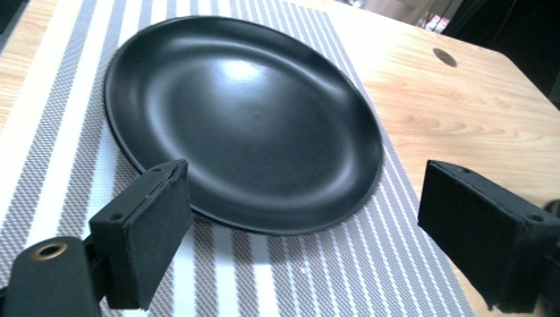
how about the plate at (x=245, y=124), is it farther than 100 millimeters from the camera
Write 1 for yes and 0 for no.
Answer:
1
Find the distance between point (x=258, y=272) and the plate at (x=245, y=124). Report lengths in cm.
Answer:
11.4 centimeters.
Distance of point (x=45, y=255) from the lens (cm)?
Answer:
5.9 centimeters.
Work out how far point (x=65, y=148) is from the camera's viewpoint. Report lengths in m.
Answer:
0.170 meters.
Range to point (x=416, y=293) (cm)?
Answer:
20.1 centimeters.
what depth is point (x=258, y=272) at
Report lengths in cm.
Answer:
17.0 centimeters.
